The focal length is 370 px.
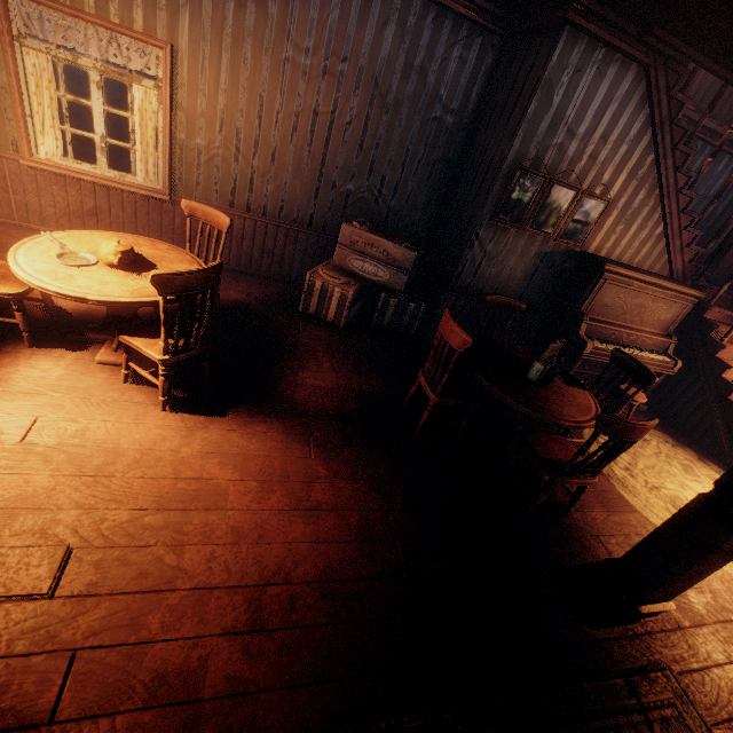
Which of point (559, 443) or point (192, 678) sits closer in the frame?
point (192, 678)

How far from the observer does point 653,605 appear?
2631mm

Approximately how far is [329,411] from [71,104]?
23.9 metres

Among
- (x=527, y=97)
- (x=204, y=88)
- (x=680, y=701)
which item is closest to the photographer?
(x=680, y=701)

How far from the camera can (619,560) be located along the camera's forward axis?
279 centimetres

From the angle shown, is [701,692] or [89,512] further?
[701,692]

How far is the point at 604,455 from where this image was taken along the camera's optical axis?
9.39 feet

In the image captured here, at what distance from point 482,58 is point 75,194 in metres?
5.52

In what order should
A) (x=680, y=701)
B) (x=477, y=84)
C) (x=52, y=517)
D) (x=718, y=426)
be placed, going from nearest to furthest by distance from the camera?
(x=52, y=517) → (x=680, y=701) → (x=477, y=84) → (x=718, y=426)

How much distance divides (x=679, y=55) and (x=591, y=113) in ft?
2.84

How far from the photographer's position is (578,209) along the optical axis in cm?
476

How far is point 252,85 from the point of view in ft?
14.6

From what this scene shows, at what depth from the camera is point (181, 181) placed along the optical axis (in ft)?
16.0

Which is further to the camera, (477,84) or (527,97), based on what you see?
(477,84)

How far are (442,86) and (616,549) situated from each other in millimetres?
5658

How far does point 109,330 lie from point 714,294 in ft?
26.5

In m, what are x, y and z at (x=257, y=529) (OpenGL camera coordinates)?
(-0.73, -1.08, -2.44)

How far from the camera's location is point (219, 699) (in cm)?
172

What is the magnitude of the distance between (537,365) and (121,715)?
144 inches

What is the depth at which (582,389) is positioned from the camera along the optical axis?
3.83 meters

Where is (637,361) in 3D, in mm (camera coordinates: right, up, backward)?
(2838, 54, -3840)

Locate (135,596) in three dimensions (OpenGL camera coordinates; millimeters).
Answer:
(-1227, -1221, -1949)

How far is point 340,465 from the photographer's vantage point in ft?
10.2
